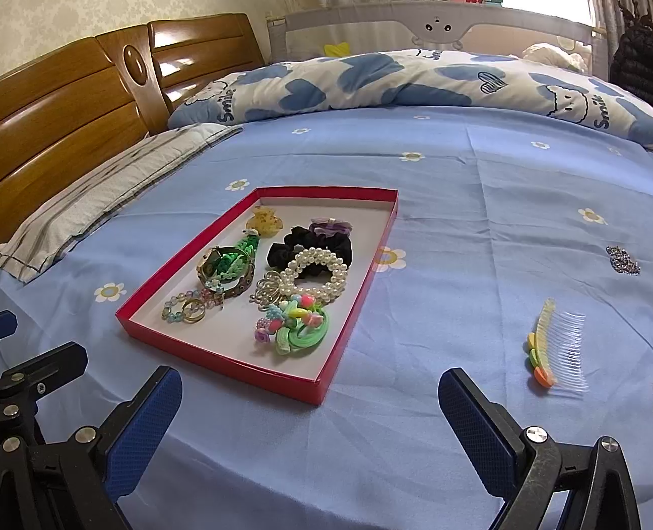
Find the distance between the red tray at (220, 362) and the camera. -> 198 millimetres
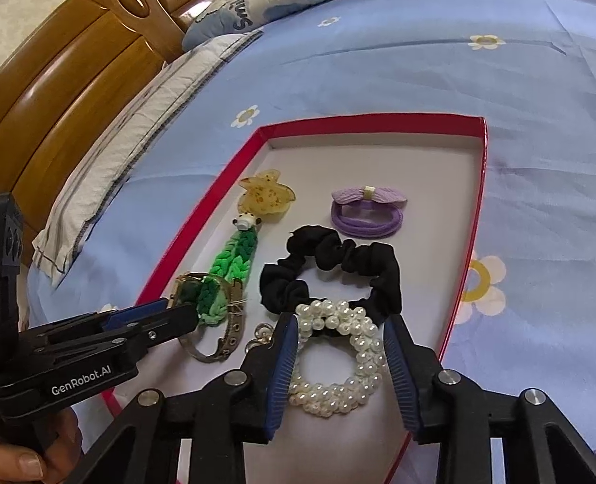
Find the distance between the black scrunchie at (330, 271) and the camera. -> 178 millimetres
